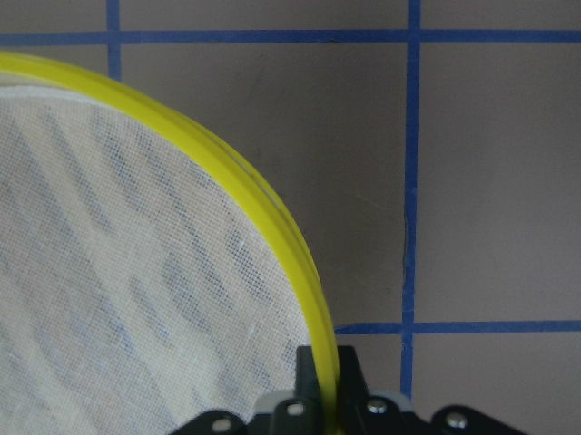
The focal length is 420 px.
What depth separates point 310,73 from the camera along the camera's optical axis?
330 mm

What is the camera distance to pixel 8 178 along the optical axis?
14.9 centimetres

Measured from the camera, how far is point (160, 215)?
0.150m

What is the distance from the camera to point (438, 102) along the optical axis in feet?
1.094

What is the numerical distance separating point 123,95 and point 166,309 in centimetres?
8.0

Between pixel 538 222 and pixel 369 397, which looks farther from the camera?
pixel 538 222

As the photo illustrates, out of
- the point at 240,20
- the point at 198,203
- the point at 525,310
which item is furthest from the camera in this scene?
the point at 525,310

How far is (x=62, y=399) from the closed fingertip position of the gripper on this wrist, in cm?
10.3

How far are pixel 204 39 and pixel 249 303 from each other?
25.0 centimetres

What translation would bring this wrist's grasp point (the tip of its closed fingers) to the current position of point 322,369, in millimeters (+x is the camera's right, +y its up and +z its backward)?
(-3, 14, 34)

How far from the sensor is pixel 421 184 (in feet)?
1.115

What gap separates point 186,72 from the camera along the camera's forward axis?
33.0 cm

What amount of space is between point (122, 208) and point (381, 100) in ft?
0.791

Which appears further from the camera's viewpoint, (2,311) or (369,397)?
(2,311)

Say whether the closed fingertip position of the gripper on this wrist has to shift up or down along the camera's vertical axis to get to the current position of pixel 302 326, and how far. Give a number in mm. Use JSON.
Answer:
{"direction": "up", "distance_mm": 21}

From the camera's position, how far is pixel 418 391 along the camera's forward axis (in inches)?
14.08

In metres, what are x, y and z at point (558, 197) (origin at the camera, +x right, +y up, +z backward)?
(0.215, 0.015, -0.342)

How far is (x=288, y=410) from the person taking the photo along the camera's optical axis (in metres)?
0.112

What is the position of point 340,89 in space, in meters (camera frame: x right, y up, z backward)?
(0.036, 0.100, -0.332)

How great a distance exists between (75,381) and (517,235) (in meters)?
0.328

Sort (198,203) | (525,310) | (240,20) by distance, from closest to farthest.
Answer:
(198,203) < (240,20) < (525,310)

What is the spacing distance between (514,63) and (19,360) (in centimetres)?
37.2

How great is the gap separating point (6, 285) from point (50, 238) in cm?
2.5

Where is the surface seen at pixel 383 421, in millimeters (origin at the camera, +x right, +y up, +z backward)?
(22, -53, -106)

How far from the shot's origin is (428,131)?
1.101ft

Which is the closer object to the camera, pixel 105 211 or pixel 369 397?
pixel 369 397

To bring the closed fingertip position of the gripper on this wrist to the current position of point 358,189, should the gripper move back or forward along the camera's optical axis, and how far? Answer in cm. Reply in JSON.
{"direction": "forward", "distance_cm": 18.0}
